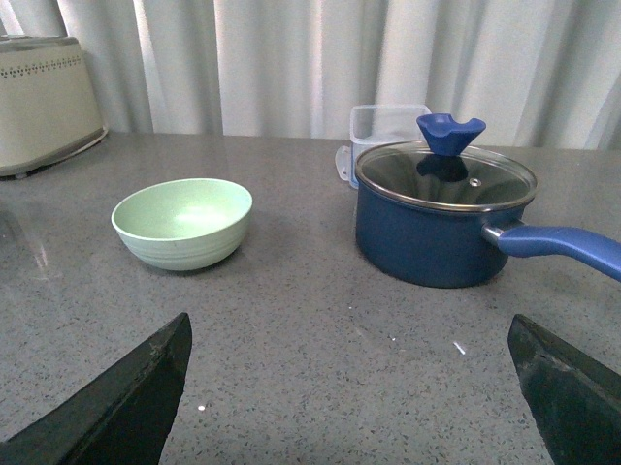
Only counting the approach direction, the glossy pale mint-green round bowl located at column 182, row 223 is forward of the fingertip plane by 0.31 m.
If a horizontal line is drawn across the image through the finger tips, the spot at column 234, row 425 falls below it.
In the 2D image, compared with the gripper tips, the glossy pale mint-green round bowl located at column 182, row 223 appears higher.
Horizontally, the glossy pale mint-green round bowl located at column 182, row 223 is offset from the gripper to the left.
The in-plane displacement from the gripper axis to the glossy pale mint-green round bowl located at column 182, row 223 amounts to 0.15 m left and 0.14 m down.
